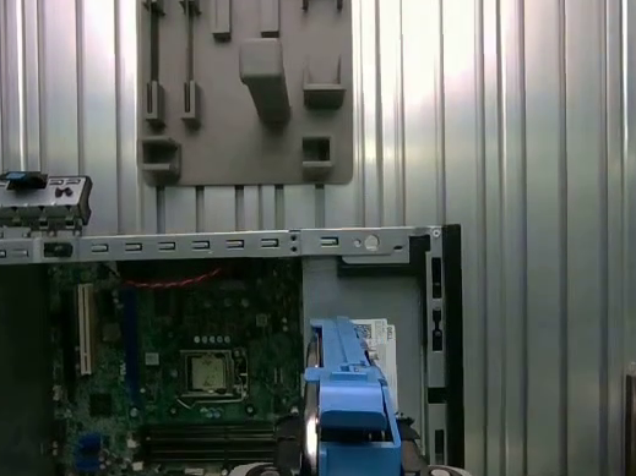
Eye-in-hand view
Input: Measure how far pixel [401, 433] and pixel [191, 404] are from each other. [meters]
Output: approximately 0.363 meters
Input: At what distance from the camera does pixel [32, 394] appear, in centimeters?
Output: approximately 42.4 centimeters
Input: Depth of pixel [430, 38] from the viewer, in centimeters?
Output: approximately 48.7 centimeters
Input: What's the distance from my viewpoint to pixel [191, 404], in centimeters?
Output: approximately 45.5 centimeters
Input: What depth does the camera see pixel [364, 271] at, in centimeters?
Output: approximately 32.0 centimeters
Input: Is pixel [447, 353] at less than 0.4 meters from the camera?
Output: yes
